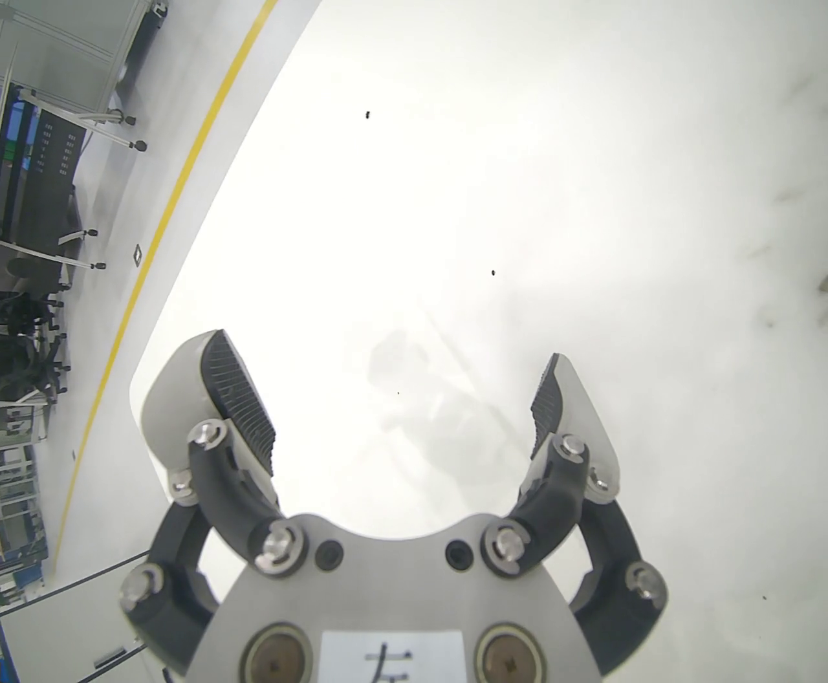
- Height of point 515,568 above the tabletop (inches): 3.7
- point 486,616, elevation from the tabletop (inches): 4.0
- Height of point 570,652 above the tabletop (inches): 3.9
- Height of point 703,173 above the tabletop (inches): 0.0
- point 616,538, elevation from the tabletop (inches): 2.6
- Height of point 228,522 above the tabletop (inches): 4.6
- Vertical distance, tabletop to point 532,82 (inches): 0.0
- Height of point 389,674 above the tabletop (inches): 4.6
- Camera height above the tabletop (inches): 5.9
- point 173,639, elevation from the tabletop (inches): 5.1
